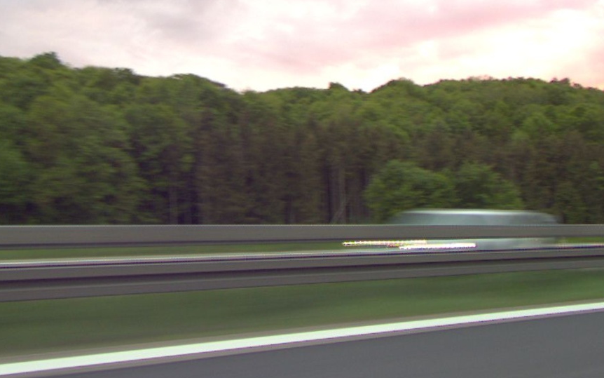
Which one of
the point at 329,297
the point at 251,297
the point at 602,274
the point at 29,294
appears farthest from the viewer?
the point at 602,274

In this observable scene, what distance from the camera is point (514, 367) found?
709 centimetres

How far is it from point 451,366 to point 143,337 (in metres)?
3.17

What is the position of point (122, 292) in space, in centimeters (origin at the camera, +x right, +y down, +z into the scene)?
(-192, 107, 716)

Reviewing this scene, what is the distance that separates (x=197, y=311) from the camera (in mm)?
8245

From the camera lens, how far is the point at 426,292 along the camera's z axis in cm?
1095

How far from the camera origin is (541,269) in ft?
40.2

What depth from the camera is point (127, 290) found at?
23.7 feet

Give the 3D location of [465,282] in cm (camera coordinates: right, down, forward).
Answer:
(277, 158, 1284)

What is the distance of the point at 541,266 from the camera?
1233 centimetres

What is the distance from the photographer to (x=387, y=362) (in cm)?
700

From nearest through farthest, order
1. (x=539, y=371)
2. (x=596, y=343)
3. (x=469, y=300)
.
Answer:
1. (x=539, y=371)
2. (x=596, y=343)
3. (x=469, y=300)

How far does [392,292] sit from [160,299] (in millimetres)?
4387

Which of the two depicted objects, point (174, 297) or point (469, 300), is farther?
point (469, 300)

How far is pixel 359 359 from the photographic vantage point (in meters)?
7.02

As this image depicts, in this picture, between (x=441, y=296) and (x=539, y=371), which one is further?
(x=441, y=296)

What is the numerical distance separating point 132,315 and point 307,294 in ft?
10.0

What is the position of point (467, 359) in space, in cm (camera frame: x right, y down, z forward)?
(158, 163, 726)

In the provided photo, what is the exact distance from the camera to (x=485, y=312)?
10.4 metres

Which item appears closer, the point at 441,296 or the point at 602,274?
the point at 441,296

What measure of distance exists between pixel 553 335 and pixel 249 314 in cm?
358

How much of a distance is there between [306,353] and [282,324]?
1.38m

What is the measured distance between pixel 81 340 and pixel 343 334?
3040mm
